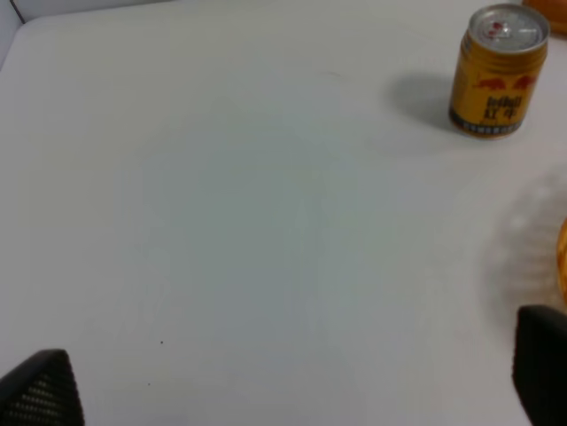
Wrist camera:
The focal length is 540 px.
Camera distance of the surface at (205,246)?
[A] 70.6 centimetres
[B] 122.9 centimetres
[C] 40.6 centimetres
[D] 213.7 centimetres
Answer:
C
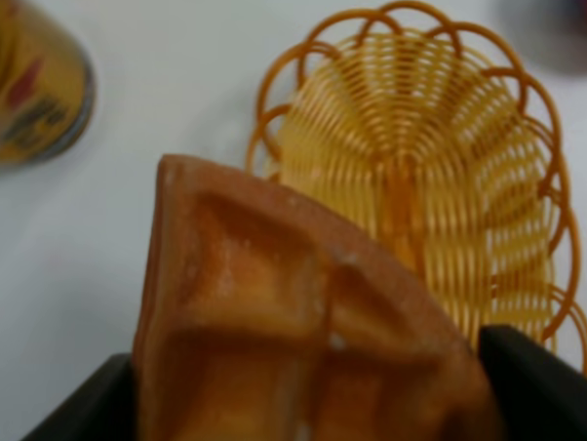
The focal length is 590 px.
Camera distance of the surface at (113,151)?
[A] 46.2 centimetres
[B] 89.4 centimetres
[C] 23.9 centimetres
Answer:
C
